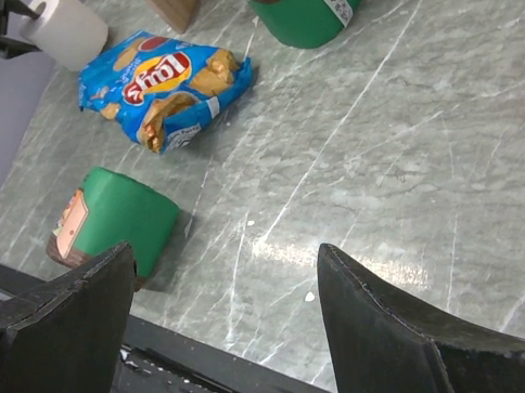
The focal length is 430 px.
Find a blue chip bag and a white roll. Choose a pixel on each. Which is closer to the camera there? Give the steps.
Blue chip bag: pixel (164, 87), depth ≈ 53.3 cm
White roll: pixel (68, 30), depth ≈ 73.2 cm
Comparison: 53.3 < 73.2
Answer: blue chip bag
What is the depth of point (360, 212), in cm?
39.7
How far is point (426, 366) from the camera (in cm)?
6.0
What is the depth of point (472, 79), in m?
0.384
